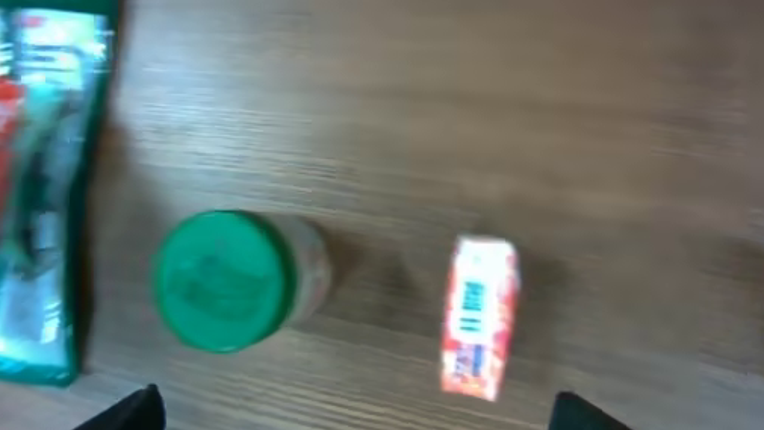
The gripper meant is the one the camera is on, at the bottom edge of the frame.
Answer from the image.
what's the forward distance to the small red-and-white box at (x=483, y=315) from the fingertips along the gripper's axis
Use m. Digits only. 0.118
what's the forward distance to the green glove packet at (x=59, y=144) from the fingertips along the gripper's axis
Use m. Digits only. 0.242
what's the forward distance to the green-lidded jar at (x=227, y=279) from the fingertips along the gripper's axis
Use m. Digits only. 0.120
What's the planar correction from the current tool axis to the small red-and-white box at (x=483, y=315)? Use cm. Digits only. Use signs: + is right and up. [+5.8, -5.6]
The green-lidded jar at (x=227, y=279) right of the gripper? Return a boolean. False
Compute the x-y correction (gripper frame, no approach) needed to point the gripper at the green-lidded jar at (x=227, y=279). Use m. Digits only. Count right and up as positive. [-0.058, -0.039]
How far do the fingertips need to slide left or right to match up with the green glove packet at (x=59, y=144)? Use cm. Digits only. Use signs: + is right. -19.6
